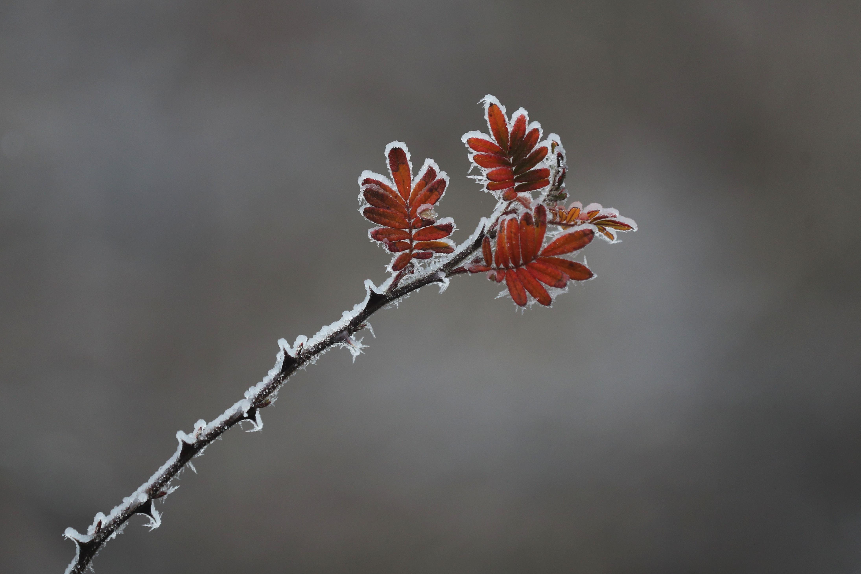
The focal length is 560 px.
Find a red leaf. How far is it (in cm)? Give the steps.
Location: (510, 155)
Opposite edges: (490, 96), (529, 198)
Size in the image = √((529 - 490)² + (198 - 96)²) = 109 px
True size ≈ 2.3 cm
Distance = focal length × true size / size in the image = 560 × 2.3 / 109 = 11.8 cm
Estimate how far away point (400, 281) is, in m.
0.119
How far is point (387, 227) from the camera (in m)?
0.123
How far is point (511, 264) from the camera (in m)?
0.115
